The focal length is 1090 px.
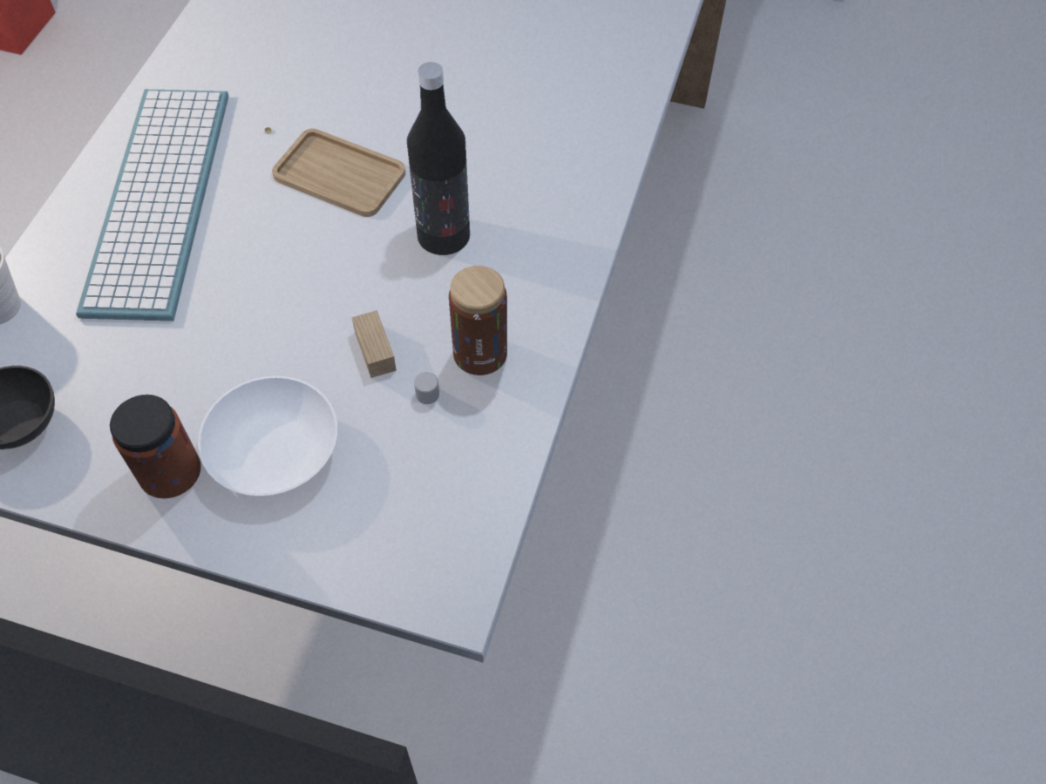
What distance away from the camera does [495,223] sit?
5.171 feet

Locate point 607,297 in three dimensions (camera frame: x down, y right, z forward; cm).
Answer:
(-19.8, 17.8, 228.3)

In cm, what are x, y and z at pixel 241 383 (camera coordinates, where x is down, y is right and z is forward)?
(-1.0, -35.6, 138.2)

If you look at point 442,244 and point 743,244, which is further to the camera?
point 743,244

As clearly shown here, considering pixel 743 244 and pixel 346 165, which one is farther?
pixel 743 244

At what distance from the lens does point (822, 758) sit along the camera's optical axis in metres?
1.785

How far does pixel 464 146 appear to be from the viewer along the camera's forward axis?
1.402m

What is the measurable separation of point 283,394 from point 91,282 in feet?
1.099

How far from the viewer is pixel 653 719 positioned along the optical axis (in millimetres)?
1816

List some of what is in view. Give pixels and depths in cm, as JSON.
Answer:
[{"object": "block", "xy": [374, 344], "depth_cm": 142.0}, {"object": "cylinder", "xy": [426, 388], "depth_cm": 138.8}]

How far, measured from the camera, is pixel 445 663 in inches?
73.37

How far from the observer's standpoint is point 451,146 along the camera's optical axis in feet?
4.536

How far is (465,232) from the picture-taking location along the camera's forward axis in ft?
5.016

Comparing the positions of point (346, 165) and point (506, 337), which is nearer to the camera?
point (506, 337)

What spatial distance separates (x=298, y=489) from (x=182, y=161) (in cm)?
57.8

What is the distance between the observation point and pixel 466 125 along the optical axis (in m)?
1.681

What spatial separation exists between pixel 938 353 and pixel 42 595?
1768mm

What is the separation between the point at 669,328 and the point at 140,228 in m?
1.098
